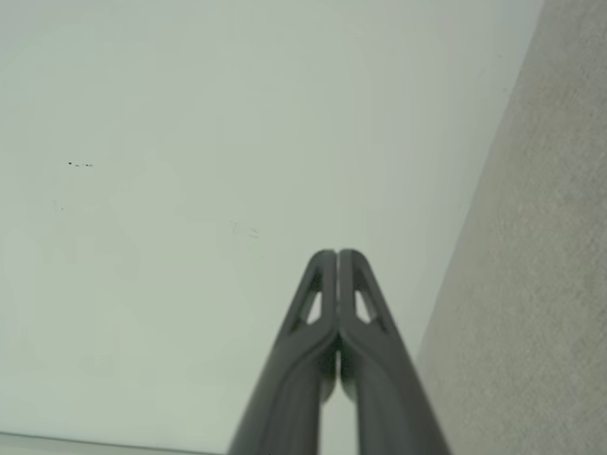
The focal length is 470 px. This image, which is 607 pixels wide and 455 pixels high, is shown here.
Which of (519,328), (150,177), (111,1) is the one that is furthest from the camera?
(150,177)

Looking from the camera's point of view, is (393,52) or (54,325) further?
(54,325)

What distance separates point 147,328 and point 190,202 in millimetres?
241

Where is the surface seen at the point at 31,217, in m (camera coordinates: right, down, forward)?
(-0.384, -0.015, 0.673)

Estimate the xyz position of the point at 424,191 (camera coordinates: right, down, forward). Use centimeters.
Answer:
(17.2, -5.1, 64.3)

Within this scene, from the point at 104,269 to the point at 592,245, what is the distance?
0.673 meters

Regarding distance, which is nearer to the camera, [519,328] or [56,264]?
[519,328]

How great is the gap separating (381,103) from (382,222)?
7.13 inches

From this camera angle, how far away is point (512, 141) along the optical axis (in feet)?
1.107

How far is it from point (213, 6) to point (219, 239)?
1.069ft

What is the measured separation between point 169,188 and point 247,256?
0.156 m

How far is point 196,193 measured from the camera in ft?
2.213

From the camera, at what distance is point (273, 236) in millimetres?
707

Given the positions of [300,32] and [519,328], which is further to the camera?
[300,32]

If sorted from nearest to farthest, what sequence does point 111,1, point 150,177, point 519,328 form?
point 519,328
point 111,1
point 150,177

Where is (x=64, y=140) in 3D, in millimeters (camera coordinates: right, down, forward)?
(-310, -113, 619)

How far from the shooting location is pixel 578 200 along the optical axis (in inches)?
9.18

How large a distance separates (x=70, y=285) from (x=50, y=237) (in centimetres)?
8.6

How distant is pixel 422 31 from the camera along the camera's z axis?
0.527 m

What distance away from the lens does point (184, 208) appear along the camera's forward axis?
68.8 cm

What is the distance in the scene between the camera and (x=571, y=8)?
10.58 inches

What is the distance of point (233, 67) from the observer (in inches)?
22.51

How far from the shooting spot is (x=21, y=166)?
2.071 feet
